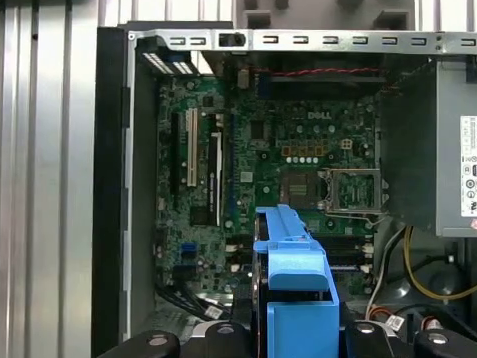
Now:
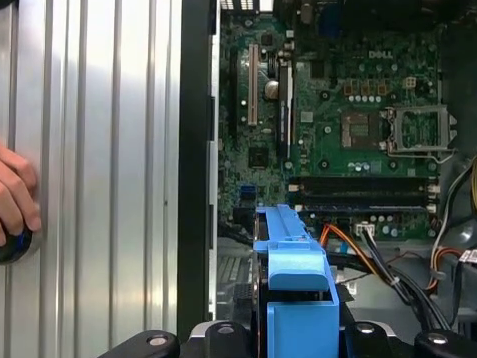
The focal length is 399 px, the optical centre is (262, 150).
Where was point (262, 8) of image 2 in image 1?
[202, 72]
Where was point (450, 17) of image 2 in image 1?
[372, 93]
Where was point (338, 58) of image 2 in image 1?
[277, 119]
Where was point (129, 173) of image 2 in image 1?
[77, 228]
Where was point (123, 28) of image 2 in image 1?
[72, 87]
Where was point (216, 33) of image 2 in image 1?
[130, 126]
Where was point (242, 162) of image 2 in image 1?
[184, 221]
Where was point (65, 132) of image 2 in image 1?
[16, 188]
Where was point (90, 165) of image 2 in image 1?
[40, 220]
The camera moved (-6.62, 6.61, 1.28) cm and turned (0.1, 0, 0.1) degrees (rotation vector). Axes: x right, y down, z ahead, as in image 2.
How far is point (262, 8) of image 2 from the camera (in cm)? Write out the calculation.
Match in image 1: (202, 72)
Lens distortion: small
Without the rotation = (202, 72) rotated by (-0.1, 0, -0.1) degrees = (202, 73)
Shift in y = 73 - 8 = 65 px
Pixels from centre = 73 - 150 = -77 px
Depth = (focal length × move down - pixels from centre × move ahead) / shift = (399 × 6.61 - (-77) × 1.28) / 65 = (2637.39 - (-98.56)) / 65 = 2735.95 / 65 = 42.1 cm
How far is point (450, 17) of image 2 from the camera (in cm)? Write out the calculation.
Match in image 1: (372, 93)
Lens distortion: small
Without the rotation = (372, 93) rotated by (-0.1, 0, -0.1) degrees = (372, 94)
Shift in x = 372 - 450 = -78 px
Pixels from centre = 372 - 262 = 110 px
Depth = (focal length × move right - pixels from centre × move ahead) / shift = (399 × (-6.62) - 110 × 1.28) / (-78) = (-2641.38 - 140.8) / (-78) = -2782.18 / (-78) = 35.7 cm
